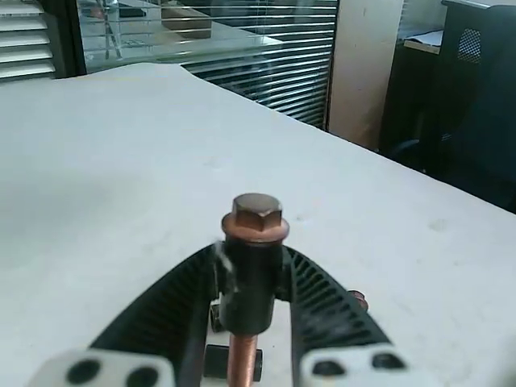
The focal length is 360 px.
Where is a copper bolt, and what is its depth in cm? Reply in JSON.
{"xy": [243, 346], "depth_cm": 13.6}
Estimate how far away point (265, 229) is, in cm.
11.6
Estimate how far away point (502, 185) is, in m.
0.568
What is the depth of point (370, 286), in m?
0.305
